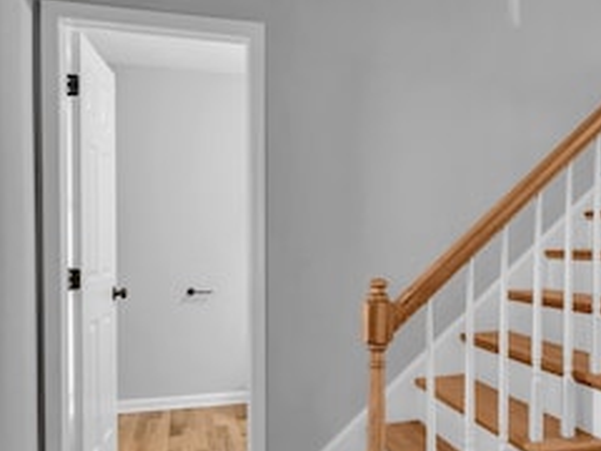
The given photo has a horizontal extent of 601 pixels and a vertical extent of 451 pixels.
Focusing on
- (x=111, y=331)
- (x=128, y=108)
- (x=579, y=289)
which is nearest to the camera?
(x=579, y=289)

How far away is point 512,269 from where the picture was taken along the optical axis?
3.06 metres

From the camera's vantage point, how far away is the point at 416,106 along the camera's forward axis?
3098mm

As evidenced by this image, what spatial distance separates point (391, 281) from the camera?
10.1ft

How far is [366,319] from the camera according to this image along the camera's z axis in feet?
6.51

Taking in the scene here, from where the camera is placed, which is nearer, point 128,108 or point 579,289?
point 579,289

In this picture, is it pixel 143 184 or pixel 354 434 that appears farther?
pixel 143 184

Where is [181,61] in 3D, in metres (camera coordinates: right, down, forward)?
(-0.75, -1.10, 4.86)

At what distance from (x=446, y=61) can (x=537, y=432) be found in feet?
5.88

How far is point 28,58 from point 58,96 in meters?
0.17

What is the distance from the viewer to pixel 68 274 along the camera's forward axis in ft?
9.70

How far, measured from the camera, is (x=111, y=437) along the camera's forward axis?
3520mm

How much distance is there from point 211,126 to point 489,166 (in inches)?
99.6

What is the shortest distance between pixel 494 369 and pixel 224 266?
2815 millimetres

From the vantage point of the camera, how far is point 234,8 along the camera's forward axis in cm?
297

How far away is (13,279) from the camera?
2496mm

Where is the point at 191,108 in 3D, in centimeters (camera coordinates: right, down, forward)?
(-73, -82, 512)

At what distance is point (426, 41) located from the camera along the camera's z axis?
3111 millimetres

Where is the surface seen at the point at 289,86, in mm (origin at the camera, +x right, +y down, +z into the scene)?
(-23, -592, 3009)

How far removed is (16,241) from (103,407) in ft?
3.73

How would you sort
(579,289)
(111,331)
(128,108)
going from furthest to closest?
(128,108) > (111,331) > (579,289)

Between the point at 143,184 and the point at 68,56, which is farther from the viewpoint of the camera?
the point at 143,184

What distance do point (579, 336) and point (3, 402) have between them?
199cm
